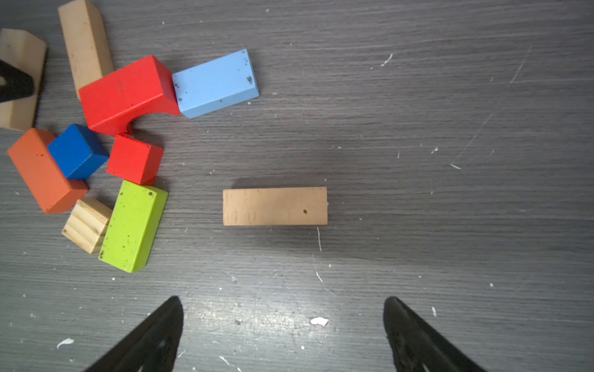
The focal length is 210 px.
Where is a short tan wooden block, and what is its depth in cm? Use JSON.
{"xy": [291, 205], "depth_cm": 14.3}
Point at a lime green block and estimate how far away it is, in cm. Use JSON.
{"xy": [139, 207], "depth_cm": 15.9}
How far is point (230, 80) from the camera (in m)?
0.152
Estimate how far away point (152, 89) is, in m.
0.144
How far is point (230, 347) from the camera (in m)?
0.162
